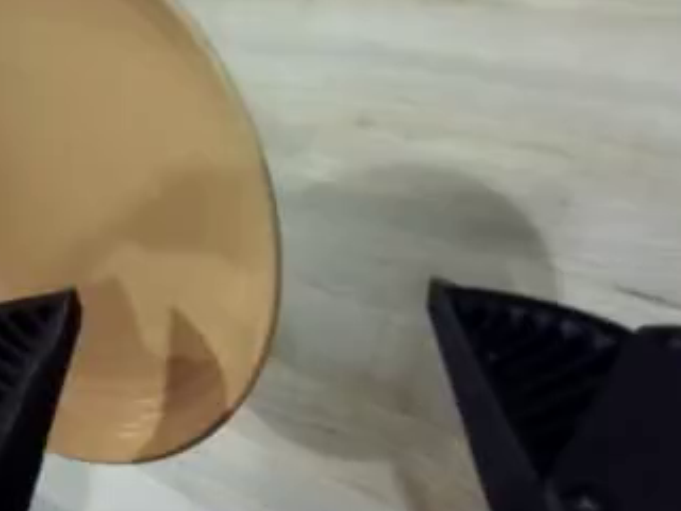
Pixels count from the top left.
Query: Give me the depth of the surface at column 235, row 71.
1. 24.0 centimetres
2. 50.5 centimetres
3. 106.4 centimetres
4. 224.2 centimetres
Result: 2
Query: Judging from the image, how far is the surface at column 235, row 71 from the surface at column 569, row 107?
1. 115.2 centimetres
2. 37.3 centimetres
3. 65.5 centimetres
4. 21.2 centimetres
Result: 4
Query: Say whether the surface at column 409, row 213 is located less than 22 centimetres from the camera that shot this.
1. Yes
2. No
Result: 2
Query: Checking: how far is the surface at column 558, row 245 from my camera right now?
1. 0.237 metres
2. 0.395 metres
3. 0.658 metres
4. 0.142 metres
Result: 2
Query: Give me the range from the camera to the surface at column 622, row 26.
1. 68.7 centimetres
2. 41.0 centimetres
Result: 2
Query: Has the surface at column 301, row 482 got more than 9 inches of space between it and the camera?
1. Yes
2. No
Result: 1
